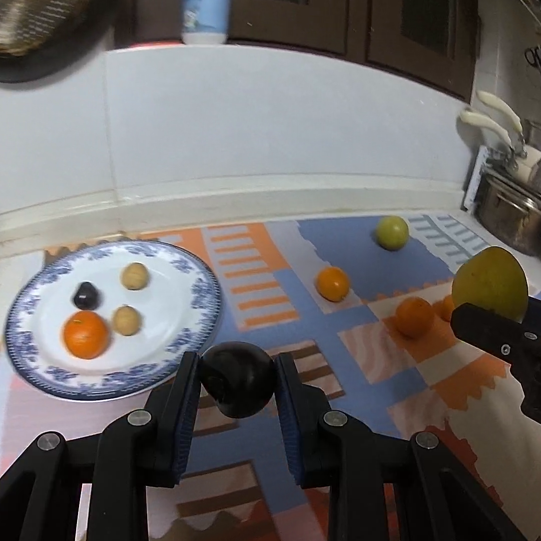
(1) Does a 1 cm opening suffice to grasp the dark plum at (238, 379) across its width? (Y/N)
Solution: N
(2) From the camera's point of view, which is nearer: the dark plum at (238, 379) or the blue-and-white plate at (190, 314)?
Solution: the dark plum
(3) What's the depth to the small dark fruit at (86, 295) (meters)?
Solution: 0.266 m
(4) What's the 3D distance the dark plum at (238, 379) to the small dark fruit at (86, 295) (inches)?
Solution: 8.6 in
